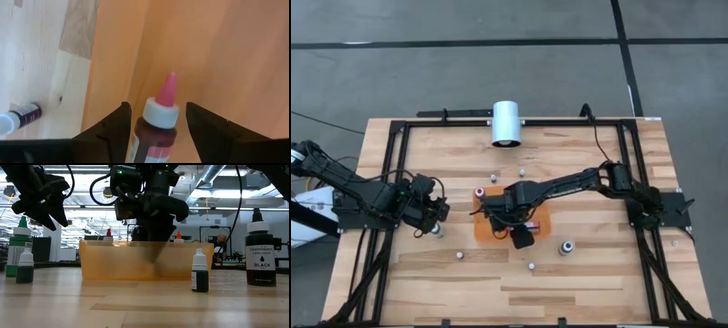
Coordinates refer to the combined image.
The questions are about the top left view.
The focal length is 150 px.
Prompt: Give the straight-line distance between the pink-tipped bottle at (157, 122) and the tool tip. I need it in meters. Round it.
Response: Around 0.01 meters to the pink-tipped bottle at (157, 122).

